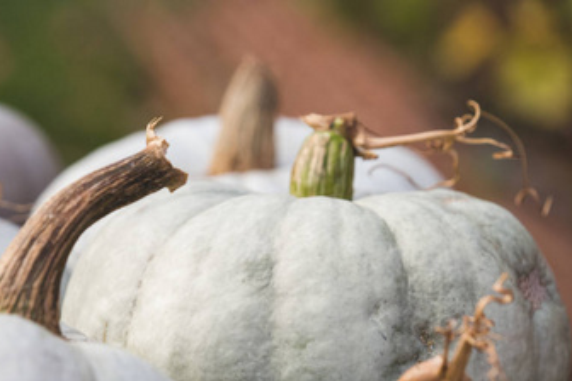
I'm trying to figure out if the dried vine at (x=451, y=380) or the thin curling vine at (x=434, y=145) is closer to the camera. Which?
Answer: The dried vine.
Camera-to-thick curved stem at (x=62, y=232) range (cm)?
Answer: Around 66.7 cm.
